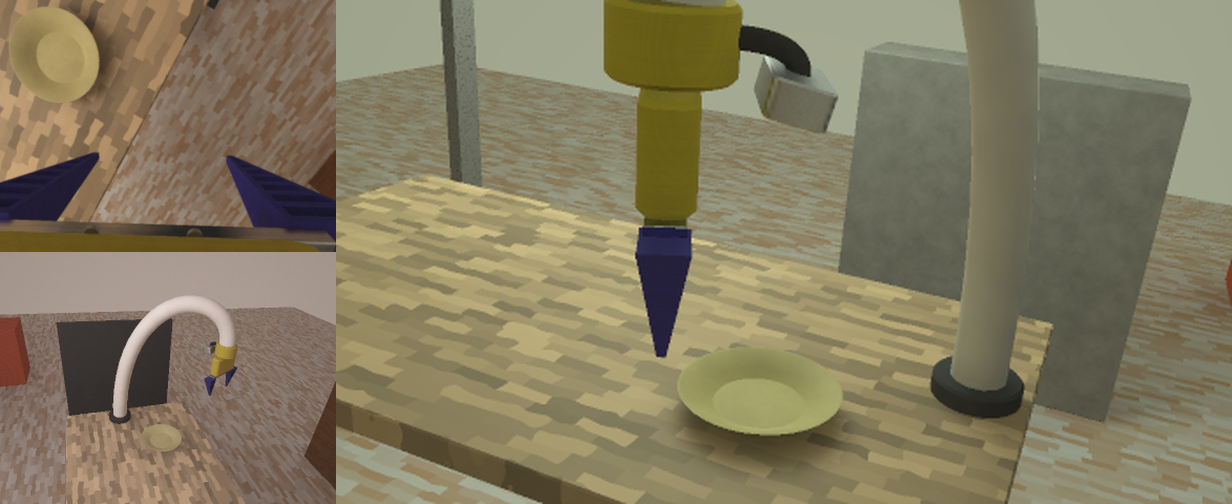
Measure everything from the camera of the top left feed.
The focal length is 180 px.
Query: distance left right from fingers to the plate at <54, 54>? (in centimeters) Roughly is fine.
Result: Best guess: 20 cm to the left.
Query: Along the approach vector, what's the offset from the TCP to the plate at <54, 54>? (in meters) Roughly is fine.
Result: 0.19 m ahead.
